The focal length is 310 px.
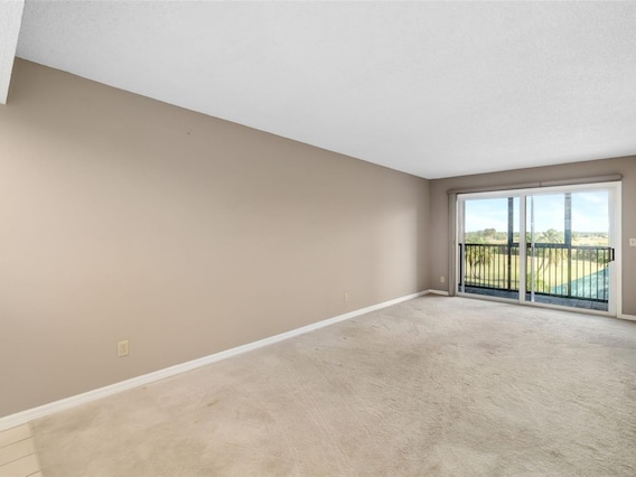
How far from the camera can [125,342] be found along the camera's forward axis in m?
2.49

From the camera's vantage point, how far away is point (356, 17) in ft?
5.40

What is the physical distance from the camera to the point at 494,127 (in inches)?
128

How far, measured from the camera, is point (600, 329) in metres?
3.89

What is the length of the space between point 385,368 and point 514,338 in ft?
6.03

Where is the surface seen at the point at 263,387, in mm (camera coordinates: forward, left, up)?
(2490, 435, -1199)

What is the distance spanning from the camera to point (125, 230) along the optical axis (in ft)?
8.17

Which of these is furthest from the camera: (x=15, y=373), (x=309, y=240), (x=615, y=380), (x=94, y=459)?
(x=309, y=240)

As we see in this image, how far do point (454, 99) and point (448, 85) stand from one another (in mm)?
273

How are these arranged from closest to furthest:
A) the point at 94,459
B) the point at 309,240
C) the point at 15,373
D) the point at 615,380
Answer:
the point at 94,459, the point at 15,373, the point at 615,380, the point at 309,240

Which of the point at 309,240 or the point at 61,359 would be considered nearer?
the point at 61,359

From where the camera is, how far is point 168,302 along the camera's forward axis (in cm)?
272

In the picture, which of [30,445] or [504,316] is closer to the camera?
[30,445]

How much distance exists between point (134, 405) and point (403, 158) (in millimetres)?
4280

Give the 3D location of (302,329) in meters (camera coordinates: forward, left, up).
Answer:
(3.85, 0.19, -1.13)

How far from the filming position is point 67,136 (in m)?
2.24

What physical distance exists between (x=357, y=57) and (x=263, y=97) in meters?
0.95

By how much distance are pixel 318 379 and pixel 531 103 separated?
300 cm

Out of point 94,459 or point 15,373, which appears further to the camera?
point 15,373

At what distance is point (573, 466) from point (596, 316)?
3992 mm

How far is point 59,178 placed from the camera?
87.0 inches

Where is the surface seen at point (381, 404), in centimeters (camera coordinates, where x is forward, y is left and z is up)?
(223, -46, -120)

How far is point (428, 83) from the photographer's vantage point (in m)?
2.34
